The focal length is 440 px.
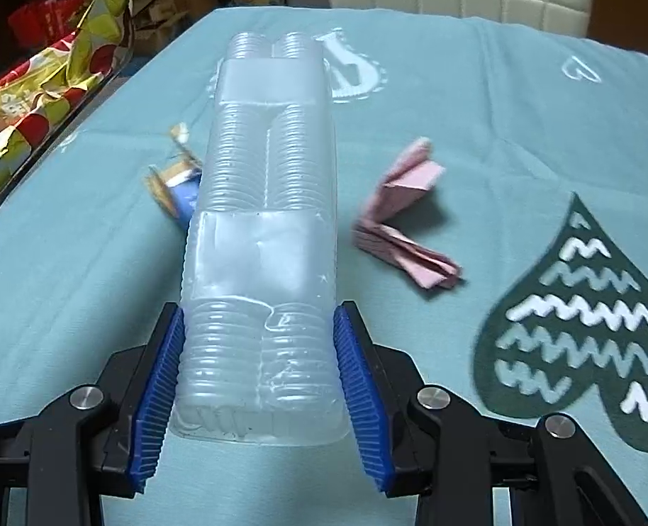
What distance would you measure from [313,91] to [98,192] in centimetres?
23.3

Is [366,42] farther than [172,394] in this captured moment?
Yes

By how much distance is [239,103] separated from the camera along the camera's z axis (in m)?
0.149

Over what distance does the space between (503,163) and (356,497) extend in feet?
0.768

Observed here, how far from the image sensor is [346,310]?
0.111 metres

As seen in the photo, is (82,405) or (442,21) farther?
(442,21)

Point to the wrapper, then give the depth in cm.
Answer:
(11, 134), 12.9 cm

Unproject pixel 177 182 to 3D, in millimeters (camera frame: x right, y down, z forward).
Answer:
(-105, -57, 298)

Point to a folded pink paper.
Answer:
[391, 203]

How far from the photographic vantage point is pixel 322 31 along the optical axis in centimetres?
44.5

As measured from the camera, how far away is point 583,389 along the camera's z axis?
189 mm

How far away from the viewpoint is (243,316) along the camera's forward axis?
0.108 metres

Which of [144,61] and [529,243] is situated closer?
[529,243]

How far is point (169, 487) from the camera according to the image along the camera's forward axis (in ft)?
0.582

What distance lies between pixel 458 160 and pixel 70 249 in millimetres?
283

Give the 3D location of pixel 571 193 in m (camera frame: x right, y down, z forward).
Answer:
(0.174, -0.042, 0.266)

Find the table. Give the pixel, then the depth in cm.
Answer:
(543,127), 31.1 cm

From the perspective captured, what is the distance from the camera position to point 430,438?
7.5 cm

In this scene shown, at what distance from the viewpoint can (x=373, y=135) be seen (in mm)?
318

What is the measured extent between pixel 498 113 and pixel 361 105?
0.378 ft
